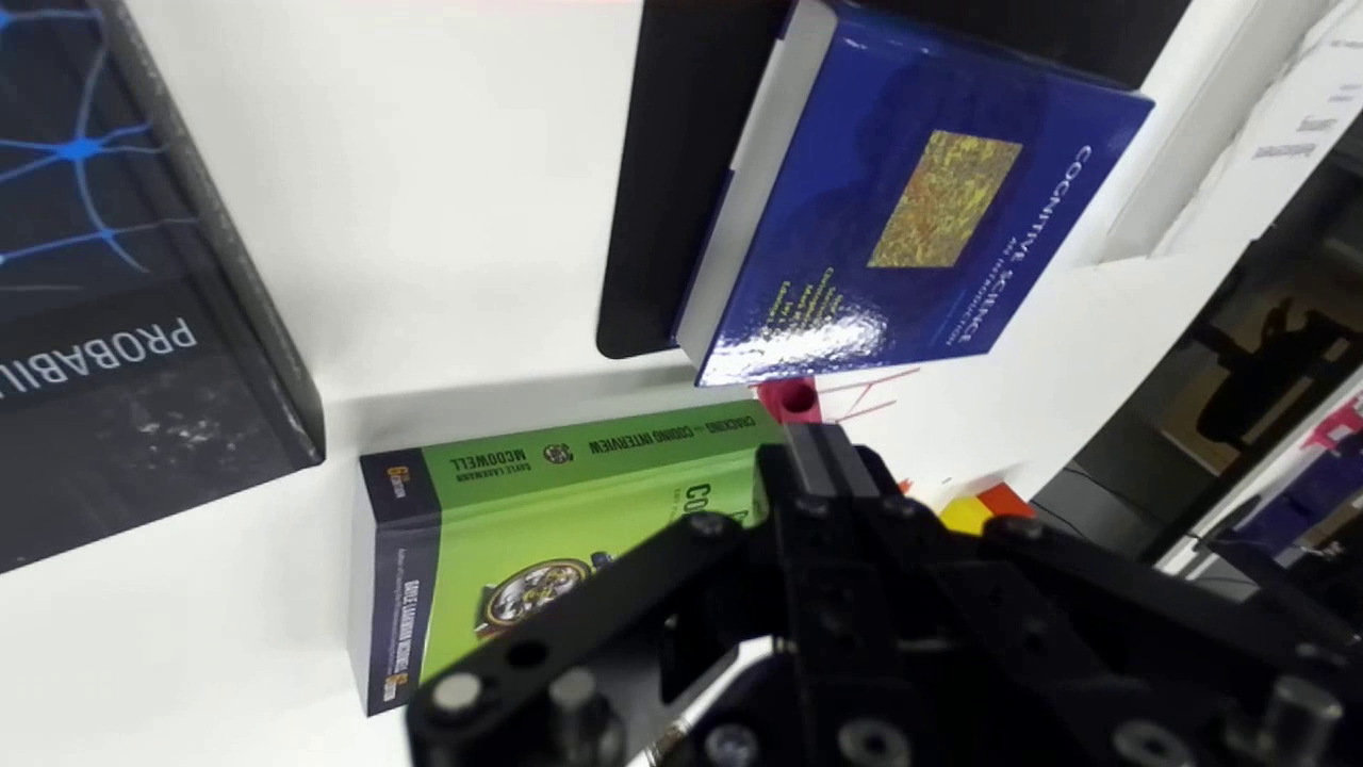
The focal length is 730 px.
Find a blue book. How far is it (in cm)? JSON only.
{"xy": [924, 158], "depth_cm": 35.2}
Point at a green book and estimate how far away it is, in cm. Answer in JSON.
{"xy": [494, 515], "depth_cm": 36.8}
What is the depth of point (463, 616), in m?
0.410
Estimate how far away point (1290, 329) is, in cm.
260.6
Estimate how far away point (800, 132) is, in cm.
30.4
